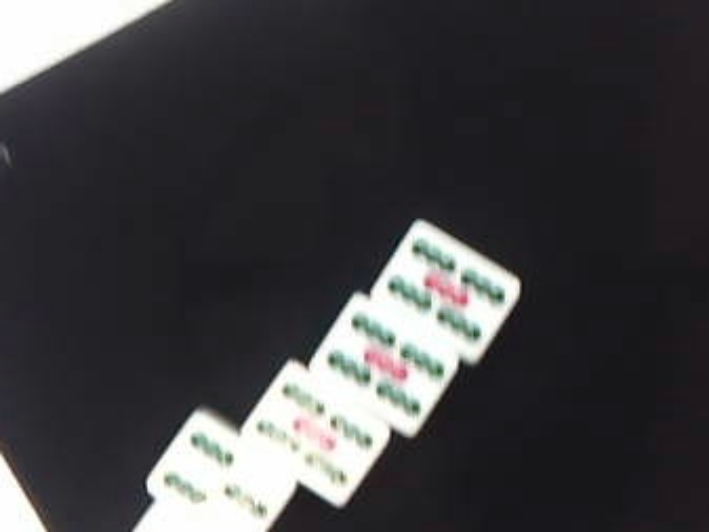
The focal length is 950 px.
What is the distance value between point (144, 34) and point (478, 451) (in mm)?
197

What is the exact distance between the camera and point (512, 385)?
35.1cm

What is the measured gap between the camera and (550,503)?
0.349 m

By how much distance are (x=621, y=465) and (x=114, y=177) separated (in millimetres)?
216

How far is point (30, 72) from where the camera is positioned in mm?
361

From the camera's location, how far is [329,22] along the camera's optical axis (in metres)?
0.360

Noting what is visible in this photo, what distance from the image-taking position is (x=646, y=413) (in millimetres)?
351

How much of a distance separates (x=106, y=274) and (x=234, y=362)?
5.8cm

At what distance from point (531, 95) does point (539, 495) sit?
14.7cm

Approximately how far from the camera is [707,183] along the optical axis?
356 mm

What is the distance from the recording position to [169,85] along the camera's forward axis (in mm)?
358

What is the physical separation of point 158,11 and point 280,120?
0.198 ft

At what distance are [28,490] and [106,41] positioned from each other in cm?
16.9

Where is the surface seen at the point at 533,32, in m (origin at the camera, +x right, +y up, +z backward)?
(0.065, 0.085, -0.360)

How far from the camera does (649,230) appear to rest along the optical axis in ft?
1.165

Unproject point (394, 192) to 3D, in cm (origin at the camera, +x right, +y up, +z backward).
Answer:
(1.5, 2.7, -35.5)

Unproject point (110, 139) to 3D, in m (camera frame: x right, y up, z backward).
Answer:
(-0.090, 0.046, -0.357)

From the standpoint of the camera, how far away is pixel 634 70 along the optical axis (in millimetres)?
359
